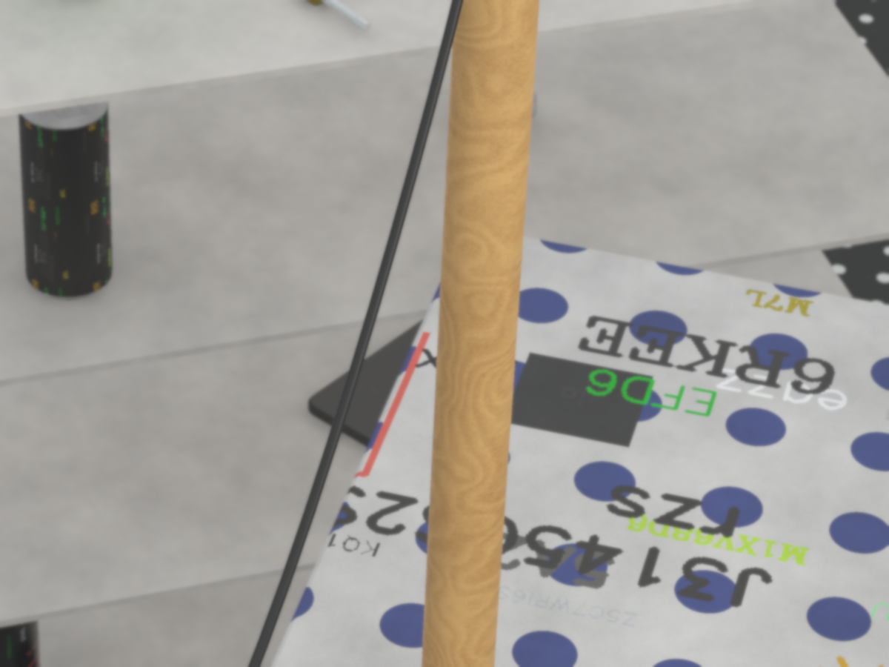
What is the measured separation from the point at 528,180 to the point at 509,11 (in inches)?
43.58

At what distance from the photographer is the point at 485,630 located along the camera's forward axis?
48.87 inches

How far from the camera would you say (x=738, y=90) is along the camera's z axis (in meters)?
2.27

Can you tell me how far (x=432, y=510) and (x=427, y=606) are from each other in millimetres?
47

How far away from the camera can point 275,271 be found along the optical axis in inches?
82.35

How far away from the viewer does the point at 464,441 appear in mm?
1181

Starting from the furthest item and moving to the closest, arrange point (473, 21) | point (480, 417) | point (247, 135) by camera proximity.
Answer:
point (247, 135) → point (480, 417) → point (473, 21)

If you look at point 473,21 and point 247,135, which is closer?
point 473,21

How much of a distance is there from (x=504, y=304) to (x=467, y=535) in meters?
0.10

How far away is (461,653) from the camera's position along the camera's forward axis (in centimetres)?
124.4

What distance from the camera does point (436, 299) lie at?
155.1 centimetres

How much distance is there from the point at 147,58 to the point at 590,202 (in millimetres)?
359

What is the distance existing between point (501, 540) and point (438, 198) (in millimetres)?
950

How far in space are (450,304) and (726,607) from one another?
0.30 meters

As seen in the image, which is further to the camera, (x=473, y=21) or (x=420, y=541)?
(x=420, y=541)

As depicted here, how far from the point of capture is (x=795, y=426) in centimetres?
149.0

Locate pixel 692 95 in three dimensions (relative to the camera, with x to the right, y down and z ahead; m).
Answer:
(0.165, -0.159, 2.262)

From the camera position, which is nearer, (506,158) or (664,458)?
(506,158)

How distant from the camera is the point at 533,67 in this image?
109.4cm

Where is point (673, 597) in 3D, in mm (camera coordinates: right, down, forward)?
(95, 109, 1400)

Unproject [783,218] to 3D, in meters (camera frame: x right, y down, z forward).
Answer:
(0.216, -0.073, 2.156)

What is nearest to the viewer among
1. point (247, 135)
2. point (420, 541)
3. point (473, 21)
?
point (473, 21)

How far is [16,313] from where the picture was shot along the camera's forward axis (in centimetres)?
204.9
